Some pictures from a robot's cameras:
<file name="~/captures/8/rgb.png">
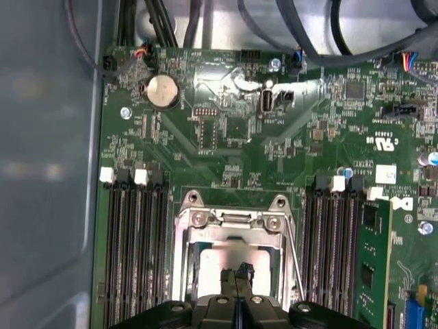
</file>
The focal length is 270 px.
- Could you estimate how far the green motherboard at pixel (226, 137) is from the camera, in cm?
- Around 17.6 centimeters.
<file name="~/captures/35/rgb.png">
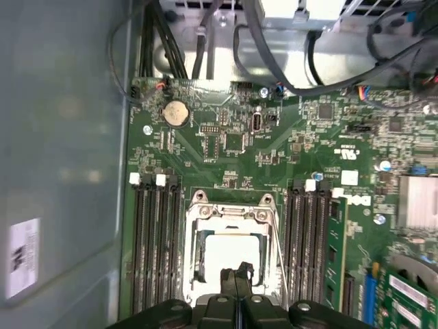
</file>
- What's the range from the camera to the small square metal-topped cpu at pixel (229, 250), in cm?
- 21.6 centimeters, roughly.
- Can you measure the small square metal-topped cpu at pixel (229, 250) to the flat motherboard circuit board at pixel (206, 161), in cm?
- Roughly 7.4 centimeters in a straight line.
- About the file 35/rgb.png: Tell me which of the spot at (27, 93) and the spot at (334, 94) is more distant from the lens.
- The spot at (334, 94) sits farther back.
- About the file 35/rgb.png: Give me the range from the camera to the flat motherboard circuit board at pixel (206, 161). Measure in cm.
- Roughly 22.7 centimeters from the viewpoint.
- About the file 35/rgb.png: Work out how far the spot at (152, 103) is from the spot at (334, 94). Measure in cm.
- Best guess: 15.2 centimeters.
